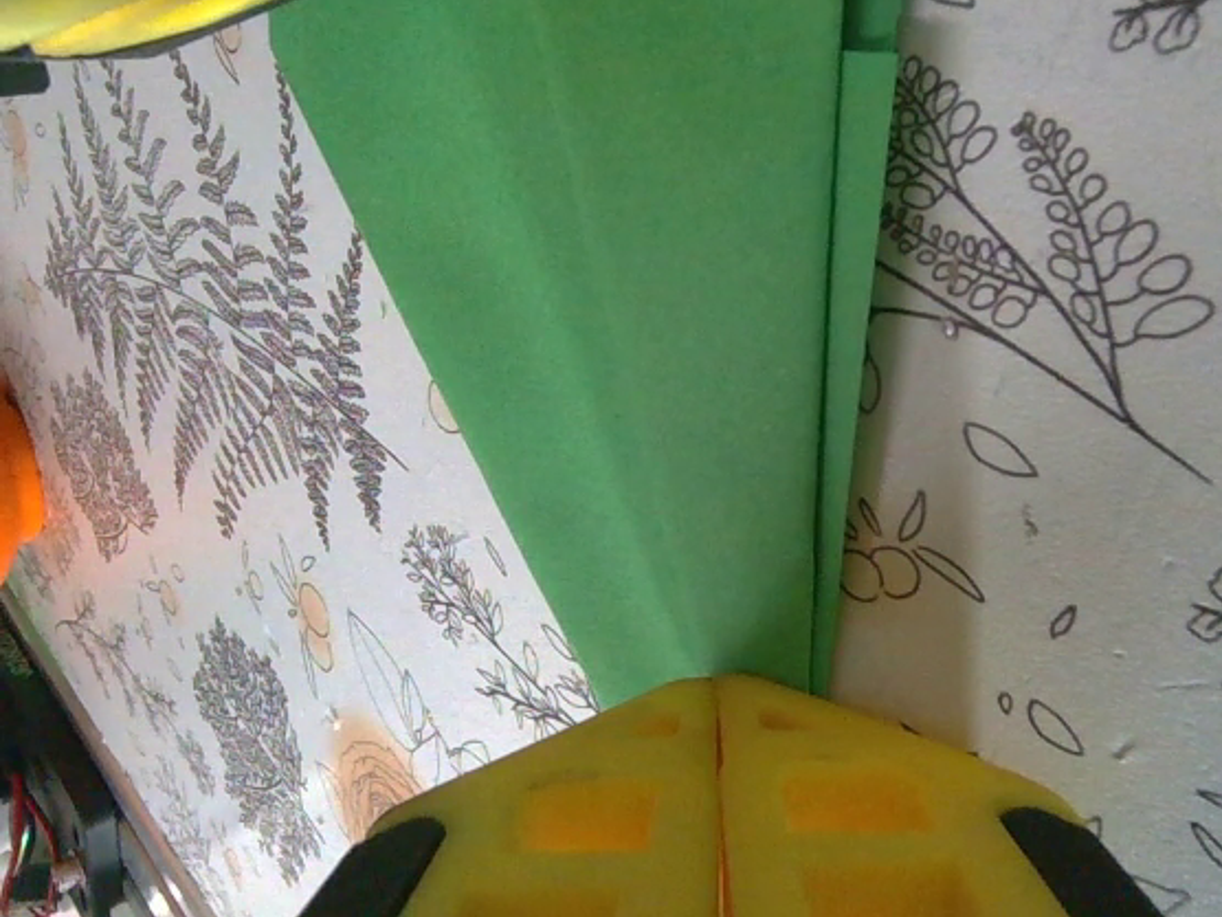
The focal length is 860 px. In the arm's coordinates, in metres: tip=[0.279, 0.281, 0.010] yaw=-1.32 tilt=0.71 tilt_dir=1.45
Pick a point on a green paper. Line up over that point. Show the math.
Green paper: at (574, 106)
Going straight down, the gripper lands at: (729, 711)
Error right in the picture: about -0.012 m
Error up in the picture: about 0.064 m
Picture right, in the arm's axes = (cos(yaw), sin(yaw)) = (cos(-1.32), sin(-1.32)) = (0.248, -0.969)
Picture up, in the arm's axes = (-sin(yaw), cos(yaw)) = (0.969, 0.248)
Move = error right * picture right + error up * picture up = -0.012 * (0.248, -0.969) + 0.064 * (0.969, 0.248) = (0.059, 0.028) m
Goal = tip + move = (0.279, 0.281) + (0.059, 0.028) = (0.338, 0.309) m
Length of the move = sqrt(0.059^2 + 0.028^2) = 0.065 m
Lined up before moving (within 0.02 m)? 0.065 >= 0.02, so no
